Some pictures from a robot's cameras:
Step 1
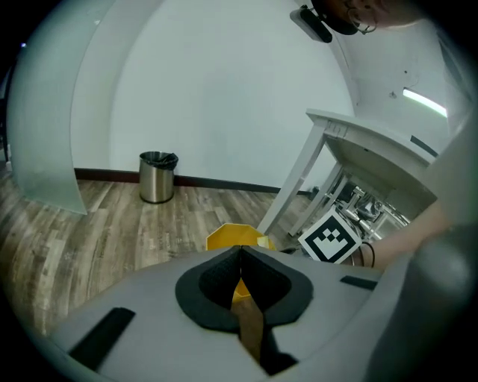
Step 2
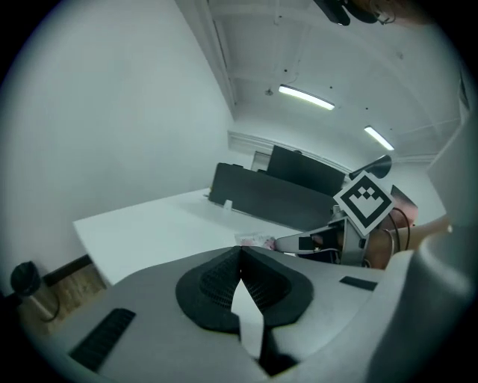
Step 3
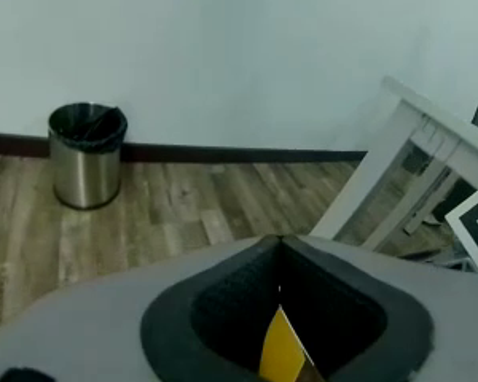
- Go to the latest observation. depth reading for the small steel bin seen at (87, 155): 673 millimetres
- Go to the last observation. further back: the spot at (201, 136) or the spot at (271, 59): The spot at (201, 136)
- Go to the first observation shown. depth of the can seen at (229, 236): 380 millimetres
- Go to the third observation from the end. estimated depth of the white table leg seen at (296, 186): 424 millimetres
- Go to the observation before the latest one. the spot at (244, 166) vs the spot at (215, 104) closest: The spot at (215, 104)
